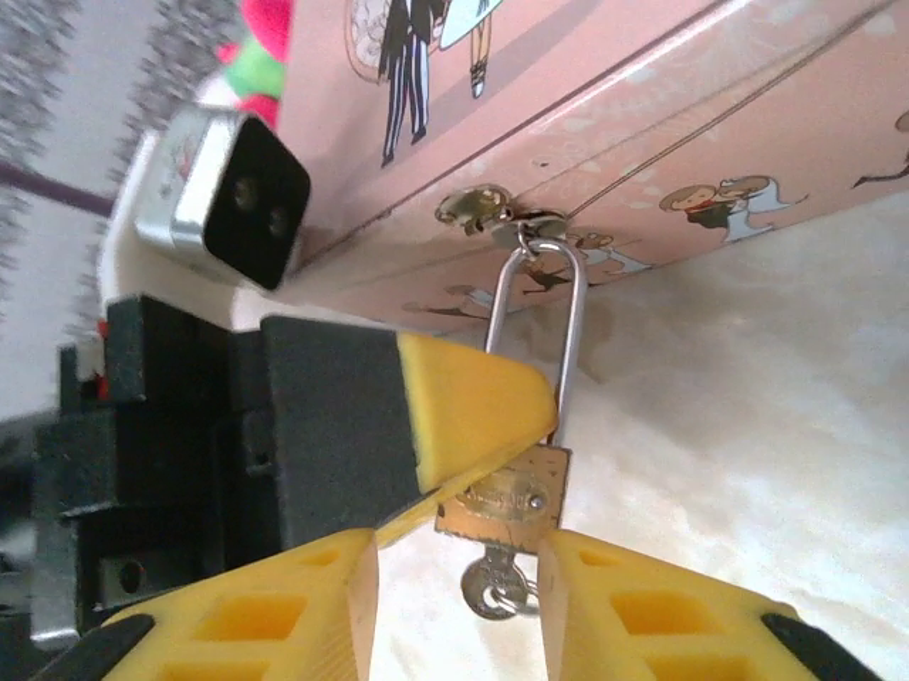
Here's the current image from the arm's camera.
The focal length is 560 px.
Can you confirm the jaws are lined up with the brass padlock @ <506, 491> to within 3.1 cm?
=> Yes
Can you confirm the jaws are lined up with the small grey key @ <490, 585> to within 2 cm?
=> No
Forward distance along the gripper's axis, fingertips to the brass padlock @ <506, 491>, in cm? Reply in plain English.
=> For the fingertips to be even with the brass padlock @ <506, 491>, the arm must advance 3.4 cm.
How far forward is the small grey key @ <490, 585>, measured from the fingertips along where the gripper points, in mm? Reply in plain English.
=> Along the gripper's pointing direction, the small grey key @ <490, 585> lies ahead of the fingertips by 25 mm.
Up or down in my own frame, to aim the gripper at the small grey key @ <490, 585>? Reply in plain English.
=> In the end effector's frame, the vertical direction toward the small grey key @ <490, 585> is down.
